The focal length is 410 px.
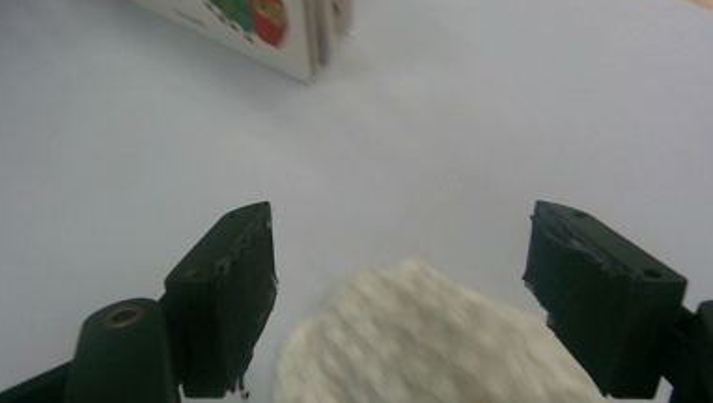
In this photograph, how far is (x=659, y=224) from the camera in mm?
205

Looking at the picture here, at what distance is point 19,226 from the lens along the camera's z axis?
20.8cm

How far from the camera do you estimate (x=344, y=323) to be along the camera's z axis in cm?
18.3

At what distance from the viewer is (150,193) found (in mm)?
217

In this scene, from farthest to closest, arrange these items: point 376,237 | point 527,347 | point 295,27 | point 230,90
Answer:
point 230,90 > point 295,27 > point 376,237 > point 527,347

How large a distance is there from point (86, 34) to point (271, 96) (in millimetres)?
142

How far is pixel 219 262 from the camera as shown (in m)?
0.073

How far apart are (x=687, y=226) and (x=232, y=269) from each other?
235mm

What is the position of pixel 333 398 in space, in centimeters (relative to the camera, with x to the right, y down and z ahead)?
(-1.0, 8.2, 16.8)

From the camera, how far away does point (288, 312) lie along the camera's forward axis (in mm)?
186

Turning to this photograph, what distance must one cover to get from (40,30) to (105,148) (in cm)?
12.3

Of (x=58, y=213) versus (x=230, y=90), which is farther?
(x=230, y=90)

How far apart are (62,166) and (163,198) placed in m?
0.063

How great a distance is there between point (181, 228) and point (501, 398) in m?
0.169

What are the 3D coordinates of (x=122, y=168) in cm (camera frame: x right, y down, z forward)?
(-12.8, -1.8, 22.5)

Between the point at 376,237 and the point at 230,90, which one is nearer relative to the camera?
the point at 376,237

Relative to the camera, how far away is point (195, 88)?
25.3 centimetres

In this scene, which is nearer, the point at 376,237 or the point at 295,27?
the point at 376,237

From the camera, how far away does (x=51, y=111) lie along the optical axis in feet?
0.806

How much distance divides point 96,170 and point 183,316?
0.196m

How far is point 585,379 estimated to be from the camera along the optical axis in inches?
6.70

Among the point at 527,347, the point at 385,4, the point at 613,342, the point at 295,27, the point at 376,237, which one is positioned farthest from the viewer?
the point at 385,4

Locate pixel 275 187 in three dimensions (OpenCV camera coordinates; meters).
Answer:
(-0.043, -0.008, 0.218)
